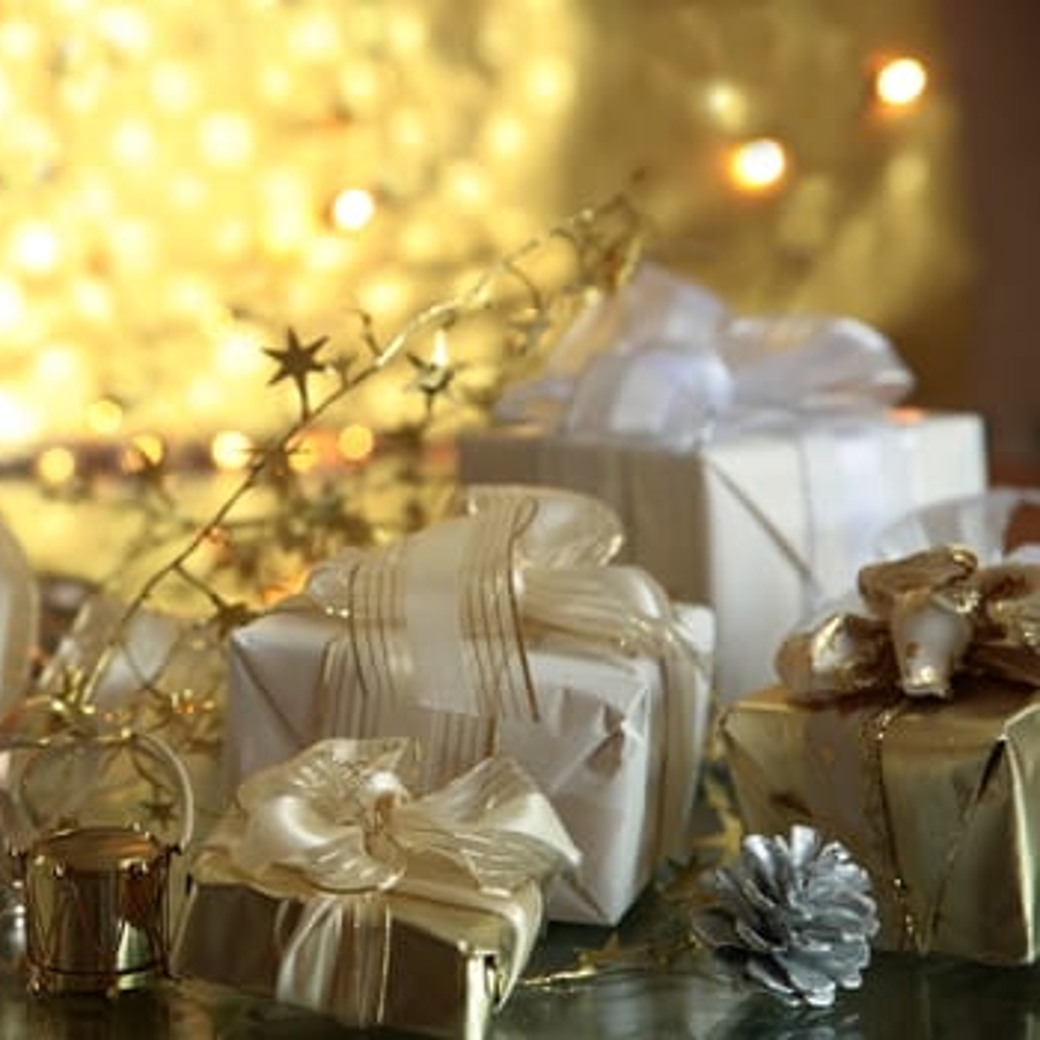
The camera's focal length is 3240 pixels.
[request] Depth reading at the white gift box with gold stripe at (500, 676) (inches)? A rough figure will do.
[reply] about 28 inches
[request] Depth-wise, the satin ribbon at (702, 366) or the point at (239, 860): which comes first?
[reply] the point at (239, 860)
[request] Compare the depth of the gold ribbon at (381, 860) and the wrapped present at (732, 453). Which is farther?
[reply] the wrapped present
